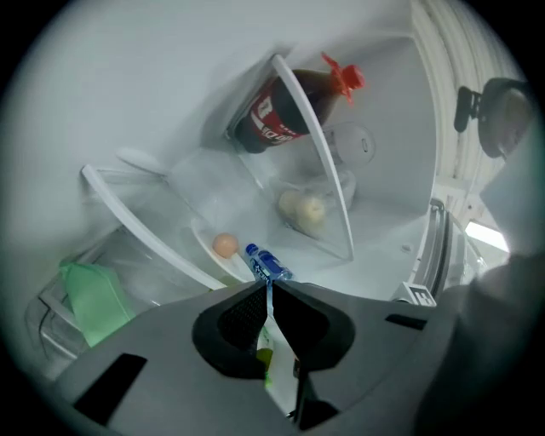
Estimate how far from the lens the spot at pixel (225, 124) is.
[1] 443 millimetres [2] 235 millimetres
[2]
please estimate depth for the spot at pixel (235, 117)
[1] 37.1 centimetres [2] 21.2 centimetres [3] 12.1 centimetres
[2]
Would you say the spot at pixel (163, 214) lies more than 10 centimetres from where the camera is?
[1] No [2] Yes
[2]
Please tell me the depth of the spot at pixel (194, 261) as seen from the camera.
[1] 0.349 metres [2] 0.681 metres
[1]
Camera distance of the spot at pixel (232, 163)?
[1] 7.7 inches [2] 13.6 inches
[2]
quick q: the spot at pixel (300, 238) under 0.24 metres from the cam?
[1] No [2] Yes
[1]
